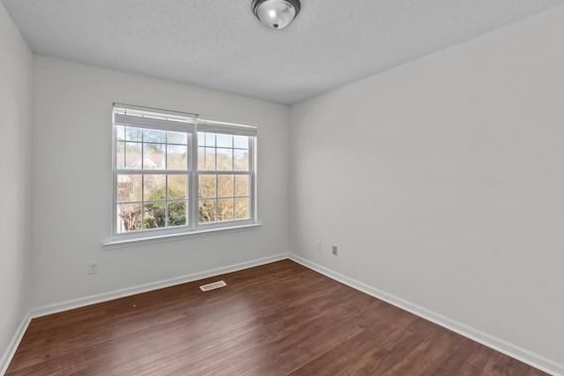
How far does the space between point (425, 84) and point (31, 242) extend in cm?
408

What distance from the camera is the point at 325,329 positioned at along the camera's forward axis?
231cm

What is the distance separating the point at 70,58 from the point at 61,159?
3.30 feet

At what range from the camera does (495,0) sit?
1.78 meters

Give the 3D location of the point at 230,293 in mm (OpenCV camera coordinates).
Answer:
(-600, 1209, 2934)

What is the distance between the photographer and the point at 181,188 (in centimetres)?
327

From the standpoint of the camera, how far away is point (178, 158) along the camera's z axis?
10.6 ft

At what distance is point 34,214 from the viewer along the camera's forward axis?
233cm

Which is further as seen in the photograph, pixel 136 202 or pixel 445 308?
pixel 136 202

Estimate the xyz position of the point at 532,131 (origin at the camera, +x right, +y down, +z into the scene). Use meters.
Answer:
(1.83, -0.42, 1.97)

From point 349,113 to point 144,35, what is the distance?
238 centimetres

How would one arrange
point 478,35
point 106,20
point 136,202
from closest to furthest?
point 106,20
point 478,35
point 136,202

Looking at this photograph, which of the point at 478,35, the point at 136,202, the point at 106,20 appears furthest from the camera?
the point at 136,202

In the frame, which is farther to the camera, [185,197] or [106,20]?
[185,197]

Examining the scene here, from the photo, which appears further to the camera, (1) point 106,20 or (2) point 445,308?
(2) point 445,308

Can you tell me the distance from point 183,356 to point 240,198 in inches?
88.6

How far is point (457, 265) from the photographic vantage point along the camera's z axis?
2388 mm

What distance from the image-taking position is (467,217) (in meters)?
2.32

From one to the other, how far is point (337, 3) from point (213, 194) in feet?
8.70

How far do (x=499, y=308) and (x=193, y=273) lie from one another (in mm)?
3099

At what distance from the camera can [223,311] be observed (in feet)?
8.38

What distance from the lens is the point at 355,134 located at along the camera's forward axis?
3.22 meters

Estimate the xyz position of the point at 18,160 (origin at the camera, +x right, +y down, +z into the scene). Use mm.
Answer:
(-2143, -225, 1954)
